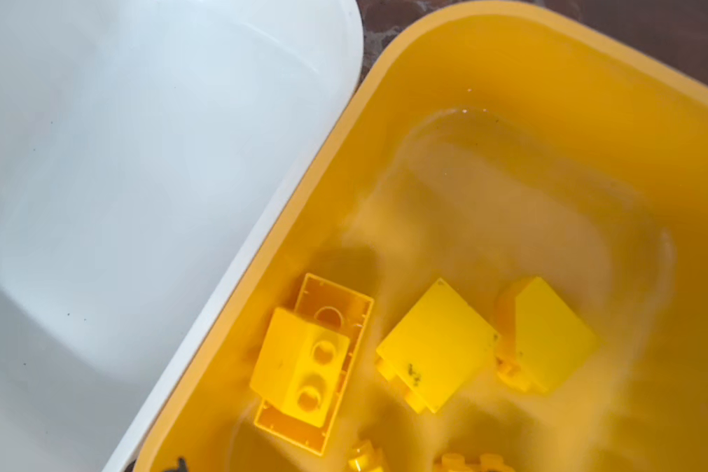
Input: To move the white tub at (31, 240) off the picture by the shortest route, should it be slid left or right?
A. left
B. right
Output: A
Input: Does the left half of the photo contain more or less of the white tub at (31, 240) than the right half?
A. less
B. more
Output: B
